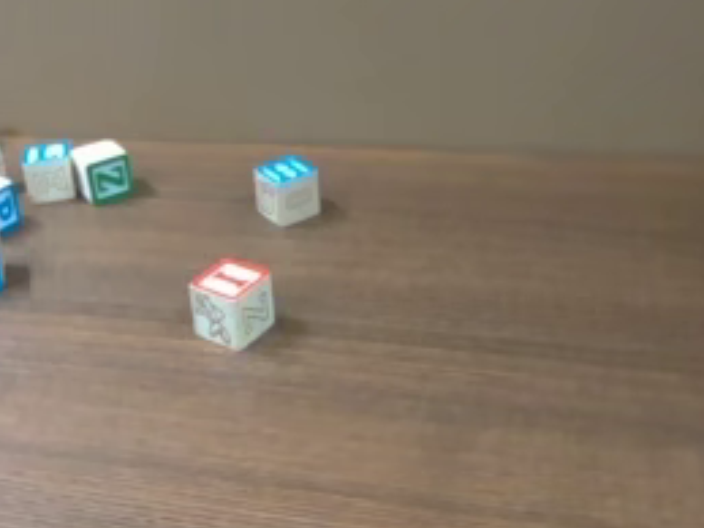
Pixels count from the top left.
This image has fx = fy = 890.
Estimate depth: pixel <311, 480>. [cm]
35.4 cm.
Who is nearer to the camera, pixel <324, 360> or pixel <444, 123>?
Closer: pixel <324, 360>
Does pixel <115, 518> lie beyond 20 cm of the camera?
Yes.
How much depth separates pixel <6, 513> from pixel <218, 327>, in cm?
Around 8.4 cm, I think.
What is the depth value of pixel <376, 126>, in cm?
Approximately 62.9 cm.
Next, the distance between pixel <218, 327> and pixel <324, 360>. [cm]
About 5.4 cm apart.
